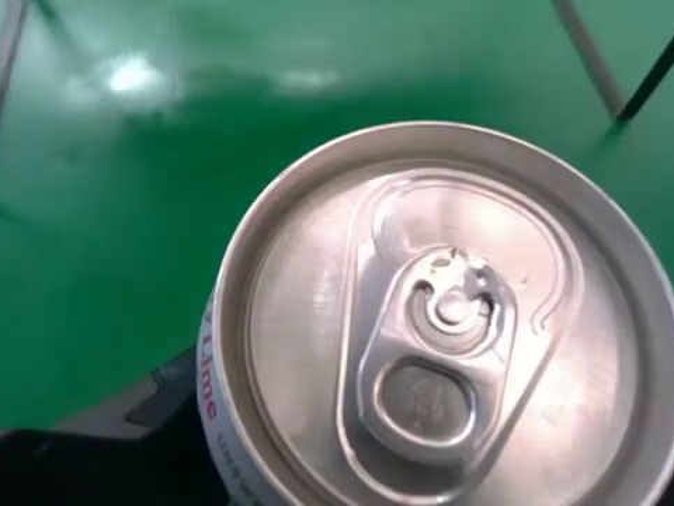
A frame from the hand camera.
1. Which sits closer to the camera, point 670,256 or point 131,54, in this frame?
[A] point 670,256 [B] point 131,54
[A]
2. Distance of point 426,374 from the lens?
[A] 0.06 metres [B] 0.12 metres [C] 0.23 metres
[A]
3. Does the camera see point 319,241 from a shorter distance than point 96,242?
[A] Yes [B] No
[A]
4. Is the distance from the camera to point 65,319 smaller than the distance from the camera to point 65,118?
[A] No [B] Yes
[B]
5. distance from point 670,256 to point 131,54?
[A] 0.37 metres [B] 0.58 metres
[A]
